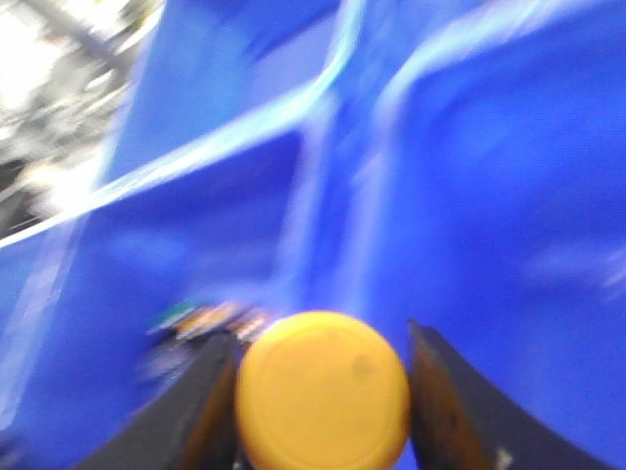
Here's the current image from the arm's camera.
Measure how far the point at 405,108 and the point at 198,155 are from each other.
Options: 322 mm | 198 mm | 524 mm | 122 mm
198 mm
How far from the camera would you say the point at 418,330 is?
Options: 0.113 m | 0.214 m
0.113 m
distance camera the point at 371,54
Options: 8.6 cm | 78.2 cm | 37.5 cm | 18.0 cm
37.5 cm
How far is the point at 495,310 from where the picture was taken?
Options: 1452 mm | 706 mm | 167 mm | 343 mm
343 mm
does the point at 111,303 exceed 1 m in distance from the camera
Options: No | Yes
No
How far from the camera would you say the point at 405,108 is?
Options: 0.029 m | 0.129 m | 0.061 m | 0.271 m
0.271 m
